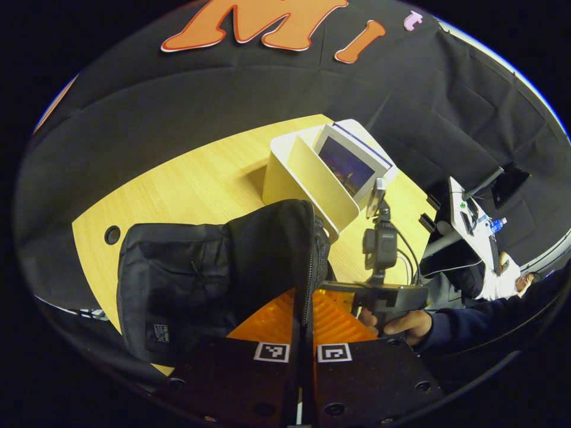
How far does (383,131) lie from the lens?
1025 millimetres

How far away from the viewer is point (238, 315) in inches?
11.34

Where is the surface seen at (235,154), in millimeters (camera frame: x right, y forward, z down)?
(-163, 572, -218)

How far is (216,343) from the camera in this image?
63mm

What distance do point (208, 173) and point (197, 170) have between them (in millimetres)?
40

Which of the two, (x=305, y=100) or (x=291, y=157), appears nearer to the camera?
(x=291, y=157)

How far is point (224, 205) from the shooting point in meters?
0.468

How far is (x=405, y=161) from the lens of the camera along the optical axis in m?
1.091

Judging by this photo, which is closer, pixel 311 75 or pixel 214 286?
pixel 214 286

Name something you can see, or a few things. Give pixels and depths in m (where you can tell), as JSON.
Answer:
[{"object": "bookshelf", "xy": [305, 184]}, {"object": "dark blue cover", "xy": [345, 163], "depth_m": 0.395}]

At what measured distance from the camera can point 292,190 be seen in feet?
1.190

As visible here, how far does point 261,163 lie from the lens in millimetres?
575

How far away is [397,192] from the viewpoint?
0.698 metres

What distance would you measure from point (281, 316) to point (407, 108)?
1264mm

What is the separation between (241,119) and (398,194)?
68.9 cm

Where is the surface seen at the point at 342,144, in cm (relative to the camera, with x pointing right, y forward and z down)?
(12.0, 37.3, -17.2)

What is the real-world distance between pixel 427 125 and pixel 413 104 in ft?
0.572
